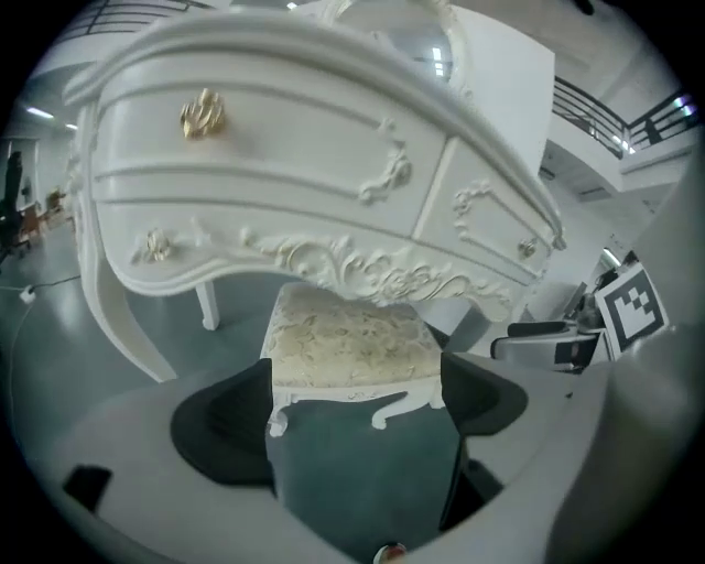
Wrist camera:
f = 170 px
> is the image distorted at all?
Yes, it has strong fisheye distortion with dark corners.
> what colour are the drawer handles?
gold
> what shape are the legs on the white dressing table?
curved, tapering
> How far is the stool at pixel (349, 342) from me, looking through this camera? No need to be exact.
28 cm
